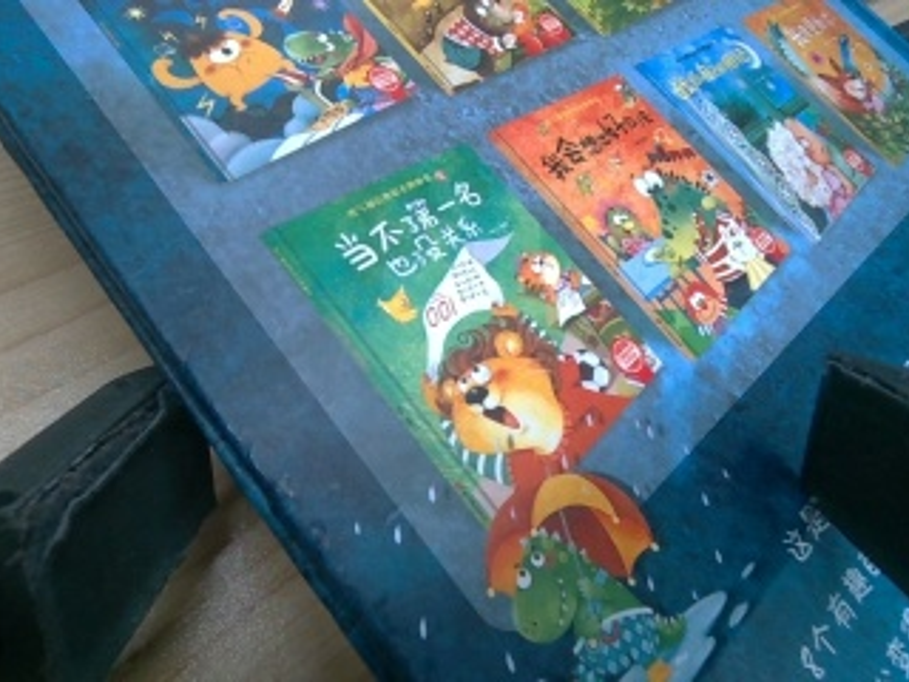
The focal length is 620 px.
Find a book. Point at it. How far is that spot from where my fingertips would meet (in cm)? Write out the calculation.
Where the fingertips would meet: at (490, 382), depth ~ 11.4 cm
Book: at (651, 208), depth ~ 11.2 cm
Ahead = object depth - fingertip depth = 11.2 - 11.4 = -0.2 cm
Right of the fingertips ~ 2.9 cm
Down from the fingertips ~ -3.2 cm
Distance = sqrt(ahead**2 + right**2 + down**2) = sqrt((-0.2)**2 + 2.9**2 + (-3.2)**2) = 4.3 cm
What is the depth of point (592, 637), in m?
0.07
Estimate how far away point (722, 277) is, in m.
0.11
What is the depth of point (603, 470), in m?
0.09
